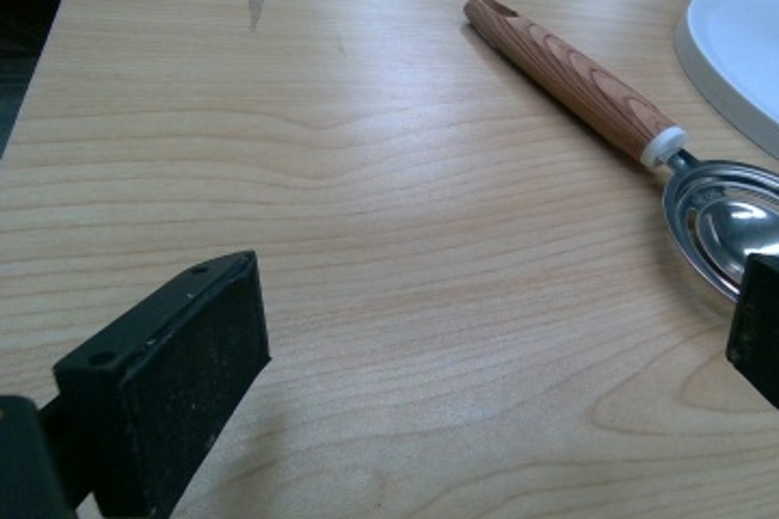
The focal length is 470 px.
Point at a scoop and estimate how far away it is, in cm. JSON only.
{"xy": [738, 210], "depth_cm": 16.0}
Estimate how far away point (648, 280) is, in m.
0.15
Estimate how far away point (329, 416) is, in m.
0.11
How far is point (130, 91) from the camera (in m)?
0.16
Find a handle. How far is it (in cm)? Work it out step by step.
Position in the image: (617, 113)
Edges: (556, 98), (587, 57)
Apparent size = sqrt((587 - 556)^2 + (98 - 57)^2) = 51 px
Actual size ≈ 2.0 cm
Depth = focal length * actual size / apparent size = 470 * 2.0 / 51 = 18.4 cm
